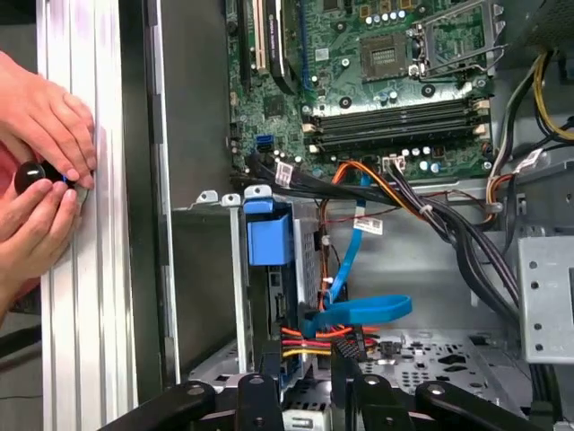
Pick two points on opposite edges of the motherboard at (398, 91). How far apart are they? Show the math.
Real span: about 25.3 cm
Endpoints: (230, 91), (491, 91)
Apparent span = 491 - 230 = 261 px
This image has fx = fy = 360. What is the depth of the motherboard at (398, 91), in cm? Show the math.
Depth = focal length * real span / apparent span = 360 * 25.3 / 261 = 34.9 cm
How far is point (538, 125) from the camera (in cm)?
28.1
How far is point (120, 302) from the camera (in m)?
0.44
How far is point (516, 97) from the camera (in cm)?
29.8
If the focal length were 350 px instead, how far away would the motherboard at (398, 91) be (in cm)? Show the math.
Depth = focal length * real span / apparent span = 350 * 25.3 / 261 = 33.9 cm
